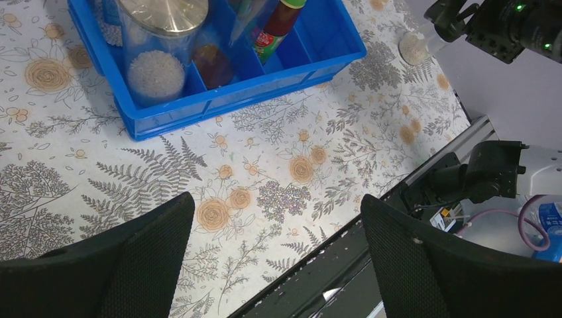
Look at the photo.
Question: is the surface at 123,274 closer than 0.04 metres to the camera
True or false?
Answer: False.

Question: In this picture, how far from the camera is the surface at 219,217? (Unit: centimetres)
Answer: Approximately 35.6 centimetres.

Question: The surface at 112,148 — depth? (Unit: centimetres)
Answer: Approximately 32.0 centimetres.

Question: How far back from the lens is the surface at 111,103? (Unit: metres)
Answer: Approximately 0.330 metres.

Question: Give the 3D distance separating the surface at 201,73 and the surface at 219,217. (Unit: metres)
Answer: Approximately 0.179 metres.

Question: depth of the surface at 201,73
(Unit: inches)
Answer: Approximately 13.7 inches.

